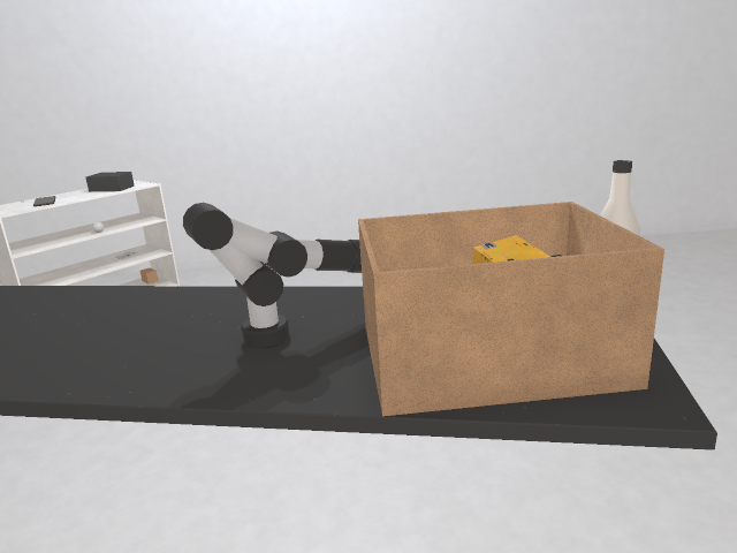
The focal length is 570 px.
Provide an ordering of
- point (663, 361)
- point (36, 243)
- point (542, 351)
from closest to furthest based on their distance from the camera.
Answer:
point (542, 351) → point (663, 361) → point (36, 243)

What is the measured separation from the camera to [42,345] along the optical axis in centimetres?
113.4

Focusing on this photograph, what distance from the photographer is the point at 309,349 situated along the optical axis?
1.044 meters

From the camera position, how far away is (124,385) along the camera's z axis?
37.90 inches

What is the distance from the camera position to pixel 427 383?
0.818m

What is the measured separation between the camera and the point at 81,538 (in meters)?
1.586

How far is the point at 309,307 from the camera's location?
4.040ft

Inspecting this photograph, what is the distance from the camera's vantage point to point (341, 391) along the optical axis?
0.903 meters

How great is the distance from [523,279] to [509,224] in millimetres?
302

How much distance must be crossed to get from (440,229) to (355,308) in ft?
0.901

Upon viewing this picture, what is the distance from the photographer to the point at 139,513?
1665mm

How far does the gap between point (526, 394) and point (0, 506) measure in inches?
66.91

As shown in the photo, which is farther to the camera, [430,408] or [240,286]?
[240,286]

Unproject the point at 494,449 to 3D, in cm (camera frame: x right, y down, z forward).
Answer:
(40.6, 55.8, 183.5)

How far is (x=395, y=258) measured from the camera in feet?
3.475

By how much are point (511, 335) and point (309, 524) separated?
105.2 centimetres

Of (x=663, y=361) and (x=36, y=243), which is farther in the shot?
(x=36, y=243)

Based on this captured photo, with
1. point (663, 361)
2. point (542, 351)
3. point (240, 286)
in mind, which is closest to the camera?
point (542, 351)

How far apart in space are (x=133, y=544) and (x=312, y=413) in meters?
1.042

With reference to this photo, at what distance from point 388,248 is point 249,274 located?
0.842 ft

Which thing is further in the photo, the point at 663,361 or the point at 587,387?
the point at 663,361

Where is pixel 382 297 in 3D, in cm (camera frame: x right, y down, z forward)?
(1.9, 2.9, 76.7)

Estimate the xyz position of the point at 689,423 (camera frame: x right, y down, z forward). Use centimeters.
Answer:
(43.4, 19.8, 77.1)
